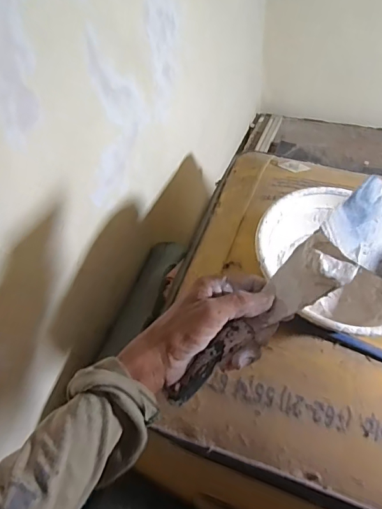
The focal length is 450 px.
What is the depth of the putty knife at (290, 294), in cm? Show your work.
Edge pixels: (164, 390), (343, 254)
Physical size parallel to the image plane ≈ 19.5 cm
Size in pixels = √((343 - 164)² + (390 - 254)²) = 225 px
Distance from the camera = focal length × physical size / size in pixels = 450 × 19.5 / 225 = 39.0 cm
